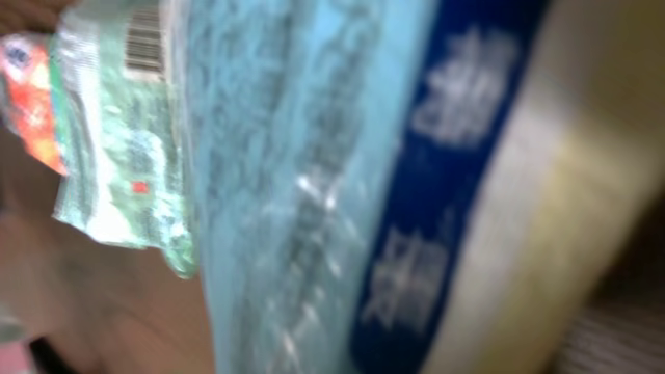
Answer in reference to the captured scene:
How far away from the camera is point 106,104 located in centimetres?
12.2

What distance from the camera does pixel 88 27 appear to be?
11.7 centimetres

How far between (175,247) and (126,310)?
0.523ft

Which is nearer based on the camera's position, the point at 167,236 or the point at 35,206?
the point at 167,236

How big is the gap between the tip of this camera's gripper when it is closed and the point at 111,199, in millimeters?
103

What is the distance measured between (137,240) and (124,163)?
0.037 metres

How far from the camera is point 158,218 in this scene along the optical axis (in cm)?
14.3

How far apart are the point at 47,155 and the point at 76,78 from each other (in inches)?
4.02

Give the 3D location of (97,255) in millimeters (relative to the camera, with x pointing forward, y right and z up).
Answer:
(267, -186, -56)

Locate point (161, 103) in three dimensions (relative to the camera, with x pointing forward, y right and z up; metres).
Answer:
(0.125, -0.063, 0.031)

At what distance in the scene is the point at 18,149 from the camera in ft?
1.027

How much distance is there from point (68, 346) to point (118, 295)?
222mm

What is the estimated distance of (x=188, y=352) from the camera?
0.215 meters

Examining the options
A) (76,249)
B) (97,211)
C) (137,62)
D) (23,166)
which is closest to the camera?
(137,62)

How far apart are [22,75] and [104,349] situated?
26.1cm

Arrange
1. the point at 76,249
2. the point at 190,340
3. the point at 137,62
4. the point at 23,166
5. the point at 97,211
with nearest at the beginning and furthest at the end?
the point at 137,62
the point at 97,211
the point at 190,340
the point at 76,249
the point at 23,166

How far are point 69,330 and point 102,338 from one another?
0.106 m

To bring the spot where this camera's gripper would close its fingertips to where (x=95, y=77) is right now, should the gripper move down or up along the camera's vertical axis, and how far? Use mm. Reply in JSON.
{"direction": "up", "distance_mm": 73}

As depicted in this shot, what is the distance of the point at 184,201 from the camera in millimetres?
141

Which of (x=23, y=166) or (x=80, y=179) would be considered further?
(x=23, y=166)

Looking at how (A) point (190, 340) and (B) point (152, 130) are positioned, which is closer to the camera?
(B) point (152, 130)

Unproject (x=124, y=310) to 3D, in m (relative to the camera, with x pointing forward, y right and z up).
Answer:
(0.263, -0.161, -0.098)

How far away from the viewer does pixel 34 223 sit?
0.345 m

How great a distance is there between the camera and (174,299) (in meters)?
0.209

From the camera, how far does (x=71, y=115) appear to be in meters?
0.127

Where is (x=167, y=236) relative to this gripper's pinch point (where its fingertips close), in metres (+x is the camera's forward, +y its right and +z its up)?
(0.052, -0.071, 0.013)
